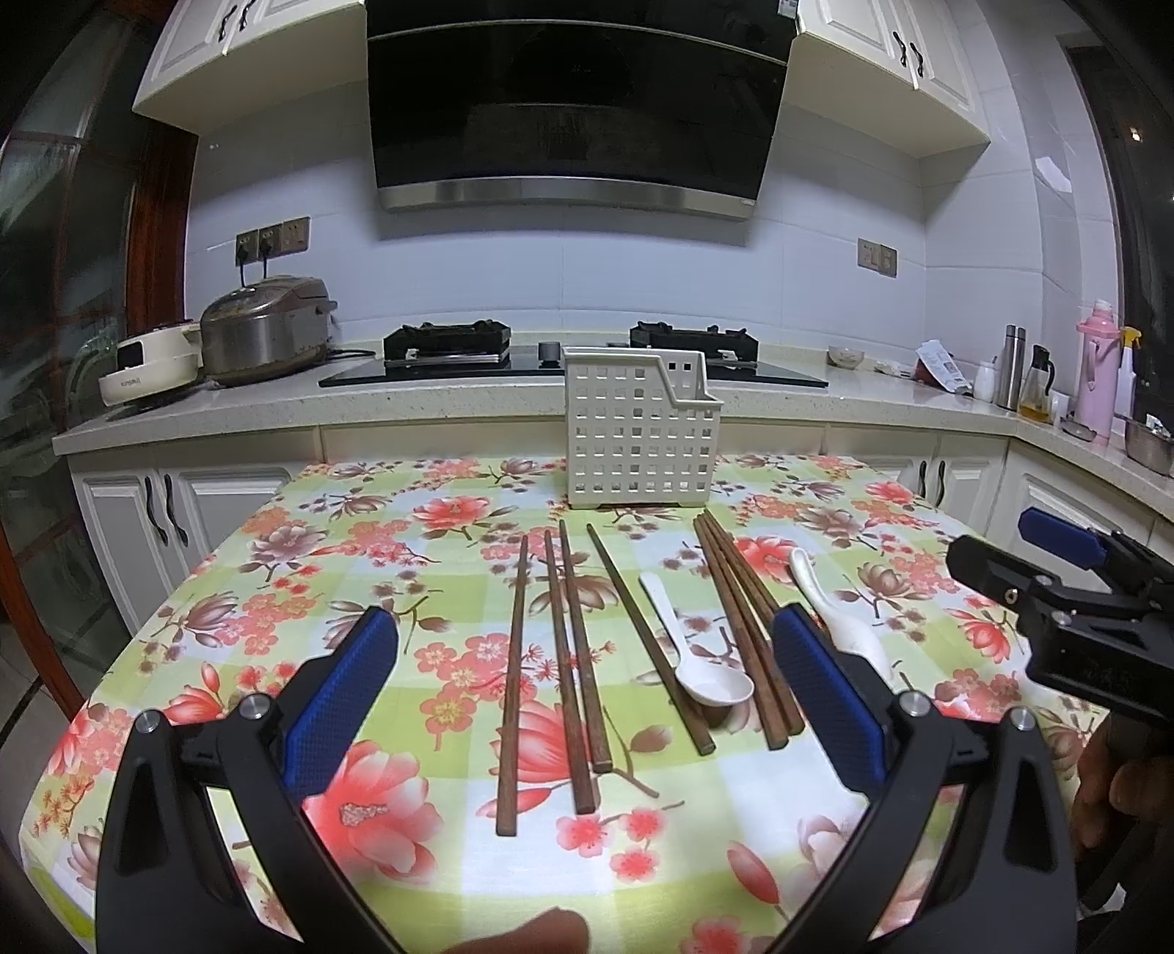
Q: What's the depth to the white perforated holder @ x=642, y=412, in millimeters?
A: about 405 mm
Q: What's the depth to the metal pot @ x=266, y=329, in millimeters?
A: about 675 mm
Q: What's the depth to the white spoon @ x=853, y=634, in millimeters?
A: about 230 mm
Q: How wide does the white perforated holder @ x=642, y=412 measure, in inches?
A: about 5.6 in
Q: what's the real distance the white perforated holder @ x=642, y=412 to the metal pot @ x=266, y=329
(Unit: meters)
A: about 0.754 m
